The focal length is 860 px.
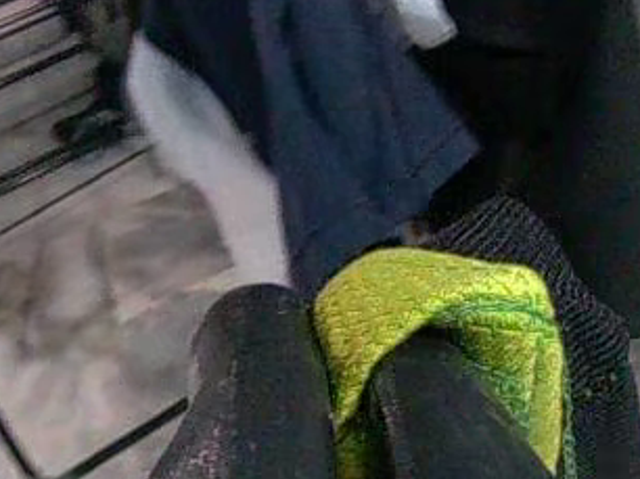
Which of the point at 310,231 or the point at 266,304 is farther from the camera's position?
the point at 310,231

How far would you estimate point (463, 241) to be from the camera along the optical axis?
4.68 inches

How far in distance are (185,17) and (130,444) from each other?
59.3 cm

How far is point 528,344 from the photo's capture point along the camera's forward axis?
86 millimetres

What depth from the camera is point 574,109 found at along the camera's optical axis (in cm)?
47.8

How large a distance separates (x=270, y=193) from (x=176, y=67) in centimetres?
9.5

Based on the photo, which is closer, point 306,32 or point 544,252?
point 544,252

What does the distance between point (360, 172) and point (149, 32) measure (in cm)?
16.9

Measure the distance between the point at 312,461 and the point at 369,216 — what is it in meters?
0.367

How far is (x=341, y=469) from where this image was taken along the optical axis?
0.073m

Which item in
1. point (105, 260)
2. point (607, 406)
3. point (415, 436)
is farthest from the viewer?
point (105, 260)

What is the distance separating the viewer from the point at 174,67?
1.682 ft

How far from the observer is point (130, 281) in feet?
3.932

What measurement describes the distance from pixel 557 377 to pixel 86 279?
46.80 inches

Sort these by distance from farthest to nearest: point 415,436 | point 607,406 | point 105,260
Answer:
point 105,260 → point 607,406 → point 415,436

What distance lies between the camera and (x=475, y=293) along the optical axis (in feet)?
0.271

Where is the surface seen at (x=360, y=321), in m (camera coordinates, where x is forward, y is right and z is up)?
(0.081, 0.004, -0.008)

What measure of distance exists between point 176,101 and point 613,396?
432 millimetres

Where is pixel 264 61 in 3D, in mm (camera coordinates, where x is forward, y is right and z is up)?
(419, -27, 87)

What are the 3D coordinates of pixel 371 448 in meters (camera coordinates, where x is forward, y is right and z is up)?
(0.071, 0.004, -0.018)

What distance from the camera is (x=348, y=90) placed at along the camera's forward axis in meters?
0.427

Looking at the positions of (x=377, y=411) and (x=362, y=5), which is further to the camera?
(x=362, y=5)

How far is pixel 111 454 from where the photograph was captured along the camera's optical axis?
91.8 centimetres
